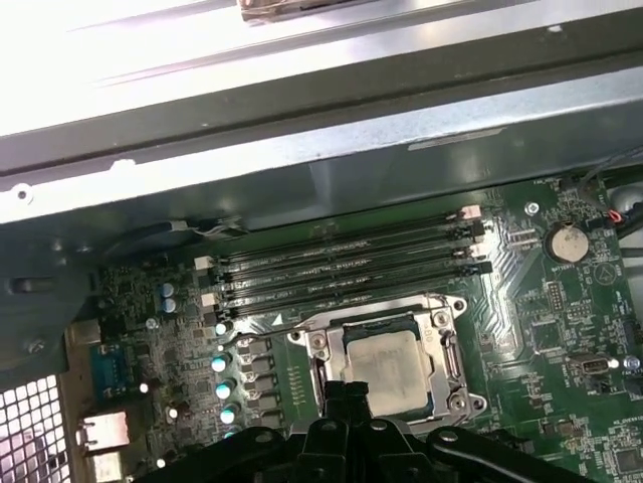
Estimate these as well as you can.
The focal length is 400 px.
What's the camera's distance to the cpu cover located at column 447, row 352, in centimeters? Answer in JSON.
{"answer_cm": 21.8}
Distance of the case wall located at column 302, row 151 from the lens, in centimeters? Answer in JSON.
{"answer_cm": 8.3}
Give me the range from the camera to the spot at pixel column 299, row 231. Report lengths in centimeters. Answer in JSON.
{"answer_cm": 23.1}
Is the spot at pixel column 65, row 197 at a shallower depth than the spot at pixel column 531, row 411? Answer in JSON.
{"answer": true}
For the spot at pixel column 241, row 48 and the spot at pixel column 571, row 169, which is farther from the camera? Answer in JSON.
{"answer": "spot at pixel column 241, row 48"}
